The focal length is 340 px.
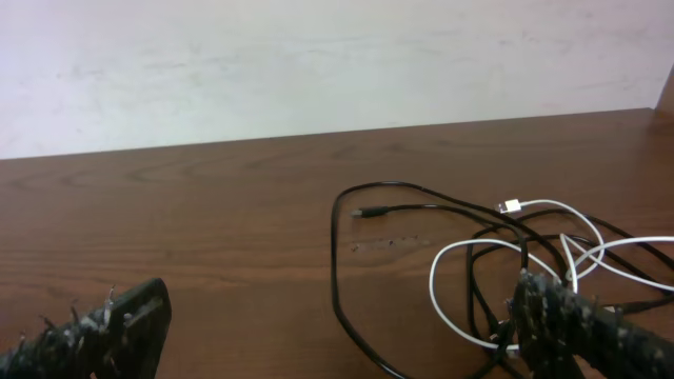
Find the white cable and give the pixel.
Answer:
(431, 280)

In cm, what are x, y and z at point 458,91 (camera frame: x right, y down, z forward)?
(20.7, -16.2, 56.7)

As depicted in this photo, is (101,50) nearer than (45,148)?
Yes

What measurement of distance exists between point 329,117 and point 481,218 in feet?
1.04

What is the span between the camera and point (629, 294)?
0.28 m

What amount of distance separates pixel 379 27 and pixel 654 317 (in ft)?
1.52

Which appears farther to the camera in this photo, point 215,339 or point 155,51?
point 155,51

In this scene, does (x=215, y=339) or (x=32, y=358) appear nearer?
(x=32, y=358)

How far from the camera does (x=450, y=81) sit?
558mm

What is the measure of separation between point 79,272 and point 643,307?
0.52m

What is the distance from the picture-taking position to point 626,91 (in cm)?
56.4

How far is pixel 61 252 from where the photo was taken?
39.1 cm

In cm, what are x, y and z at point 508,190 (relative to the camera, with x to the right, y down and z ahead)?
(21.2, 0.2, 41.4)

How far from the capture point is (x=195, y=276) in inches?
13.34

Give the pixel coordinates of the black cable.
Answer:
(334, 253)

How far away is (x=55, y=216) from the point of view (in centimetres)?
45.6

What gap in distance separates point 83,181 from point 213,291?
1.215ft

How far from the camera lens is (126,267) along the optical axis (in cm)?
35.9

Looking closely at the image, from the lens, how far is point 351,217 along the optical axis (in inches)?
15.65
